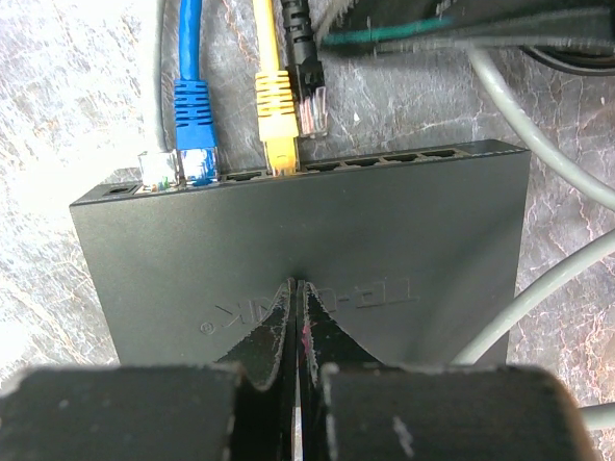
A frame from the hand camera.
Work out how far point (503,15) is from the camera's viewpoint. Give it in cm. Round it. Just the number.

11

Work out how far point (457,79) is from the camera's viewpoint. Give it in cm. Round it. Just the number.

15

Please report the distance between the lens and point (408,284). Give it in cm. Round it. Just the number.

16

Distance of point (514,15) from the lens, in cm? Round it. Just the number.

11

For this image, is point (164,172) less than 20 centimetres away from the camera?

Yes

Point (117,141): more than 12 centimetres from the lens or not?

Yes

